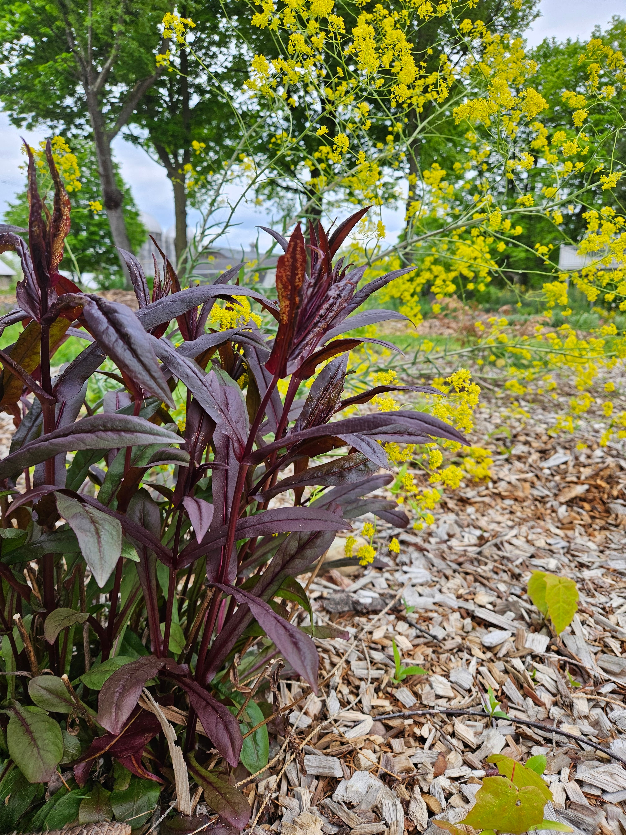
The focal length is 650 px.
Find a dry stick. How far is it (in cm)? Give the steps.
Pixel: (331, 716)
Opposite edges: (253, 827), (407, 585)
Apparent span = √((407 − 253)² + (827 − 585)²) = 287 px
Real span ≈ 23.3 cm
Depth = focal length × real span / apparent span = 650 × 23.3 / 287 = 52.8 cm
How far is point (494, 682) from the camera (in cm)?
60.9
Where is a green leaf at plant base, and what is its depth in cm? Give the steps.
Pixel: (34, 742)
Opposite edges: (17, 702), (46, 782)
Apparent span = √((46 − 17)² + (782 − 702)²) = 85 px
Real span ≈ 4.8 cm
Depth = focal length × real span / apparent span = 650 × 4.8 / 85 = 36.7 cm
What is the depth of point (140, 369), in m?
0.274
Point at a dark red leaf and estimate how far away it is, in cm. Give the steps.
Pixel: (363, 427)
Opposite edges: (245, 458), (458, 432)
Apparent span = √((458 − 245)² + (458 − 432)²) = 215 px
Real span ≈ 11.0 cm
Depth = focal length × real span / apparent span = 650 × 11.0 / 215 = 33.3 cm
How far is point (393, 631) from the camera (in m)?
0.674
